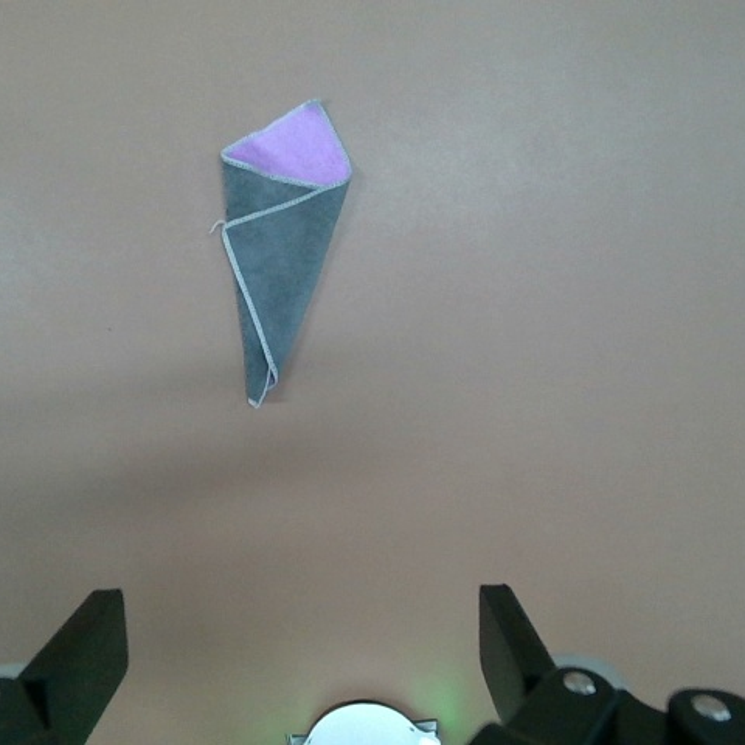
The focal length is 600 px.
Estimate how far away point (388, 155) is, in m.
0.604
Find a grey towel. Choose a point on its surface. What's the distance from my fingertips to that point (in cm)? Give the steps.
Where the fingertips would meet: at (305, 593), depth ≈ 16.4 cm
Grey towel: at (287, 174), depth ≈ 60.7 cm
Ahead = object depth - fingertip depth = 60.7 - 16.4 = 44.3 cm
Right of the fingertips ≈ -4.7 cm
Down from the fingertips ≈ -26.2 cm
Distance = √(ahead² + right² + down²) = √(44.3² + (-4.7)² + (-26.2)²) = 51.7 cm
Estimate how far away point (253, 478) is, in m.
0.674
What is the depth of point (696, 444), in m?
0.661
